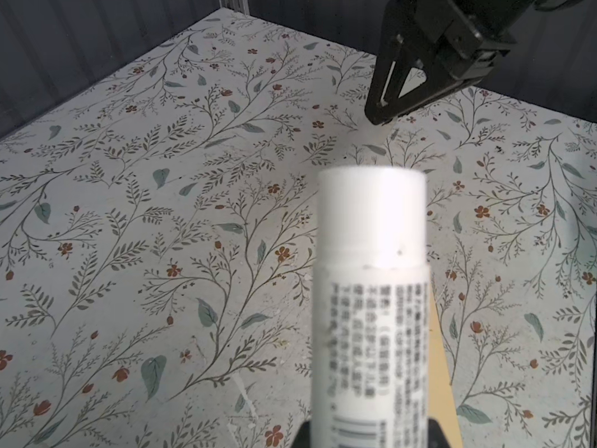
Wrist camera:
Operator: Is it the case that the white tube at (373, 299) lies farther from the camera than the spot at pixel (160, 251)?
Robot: no
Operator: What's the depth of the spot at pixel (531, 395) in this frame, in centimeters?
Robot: Close to 29.4 centimeters.
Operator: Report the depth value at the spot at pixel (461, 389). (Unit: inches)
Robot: Estimated at 12.0 inches.
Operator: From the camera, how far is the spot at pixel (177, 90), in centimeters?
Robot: Approximately 59.5 centimeters.
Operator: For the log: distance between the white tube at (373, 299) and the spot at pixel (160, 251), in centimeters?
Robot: Approximately 38.8 centimeters.
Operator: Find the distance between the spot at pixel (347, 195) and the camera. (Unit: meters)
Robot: The spot at pixel (347, 195) sits about 0.066 meters away.
